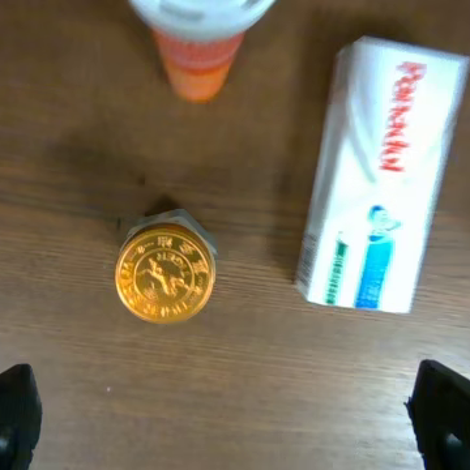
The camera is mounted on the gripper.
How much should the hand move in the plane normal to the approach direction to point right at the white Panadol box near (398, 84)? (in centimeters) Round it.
right 7, up 5

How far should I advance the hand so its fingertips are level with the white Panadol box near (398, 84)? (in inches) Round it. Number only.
5

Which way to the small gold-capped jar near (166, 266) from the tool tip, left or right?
left

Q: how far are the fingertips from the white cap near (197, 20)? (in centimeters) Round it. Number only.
7

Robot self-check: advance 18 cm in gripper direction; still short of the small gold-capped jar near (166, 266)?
No

